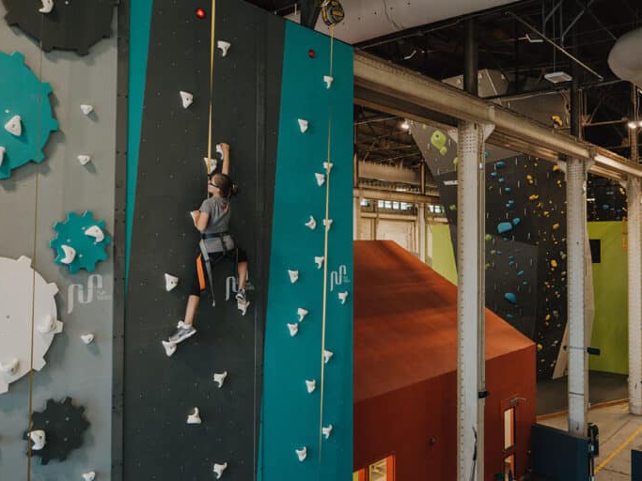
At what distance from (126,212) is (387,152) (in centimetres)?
1938

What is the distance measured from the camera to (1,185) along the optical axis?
92.3 inches

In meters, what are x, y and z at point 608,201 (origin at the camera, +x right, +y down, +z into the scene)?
(8.77, -1.19, 16.44)

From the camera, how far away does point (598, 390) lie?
1249 centimetres

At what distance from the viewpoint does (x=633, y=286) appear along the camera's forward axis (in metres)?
10.6

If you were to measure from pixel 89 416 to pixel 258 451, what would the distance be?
118 cm

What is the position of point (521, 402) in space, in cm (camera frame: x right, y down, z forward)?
(270, 219, 725)

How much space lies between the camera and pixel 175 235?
295 cm

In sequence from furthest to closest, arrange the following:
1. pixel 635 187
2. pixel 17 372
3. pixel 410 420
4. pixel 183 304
pixel 635 187 > pixel 410 420 > pixel 183 304 > pixel 17 372

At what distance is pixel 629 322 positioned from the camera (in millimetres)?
10566

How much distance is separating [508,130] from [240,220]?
423 centimetres

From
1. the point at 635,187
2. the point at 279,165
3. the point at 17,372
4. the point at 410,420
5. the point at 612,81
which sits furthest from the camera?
the point at 635,187

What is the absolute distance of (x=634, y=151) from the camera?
10.9 metres

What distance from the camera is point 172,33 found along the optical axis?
2.93 meters

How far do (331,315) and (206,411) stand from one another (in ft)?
3.94

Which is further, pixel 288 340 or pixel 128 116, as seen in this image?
pixel 288 340

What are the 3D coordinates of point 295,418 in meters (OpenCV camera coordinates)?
(-0.17, 1.22, 3.62)

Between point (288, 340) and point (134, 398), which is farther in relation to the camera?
point (288, 340)

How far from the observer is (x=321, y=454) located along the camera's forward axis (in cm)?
379

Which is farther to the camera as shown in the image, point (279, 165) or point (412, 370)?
point (412, 370)

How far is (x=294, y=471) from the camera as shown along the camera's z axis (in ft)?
11.8

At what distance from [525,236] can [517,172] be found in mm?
1307

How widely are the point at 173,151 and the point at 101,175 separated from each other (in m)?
0.44
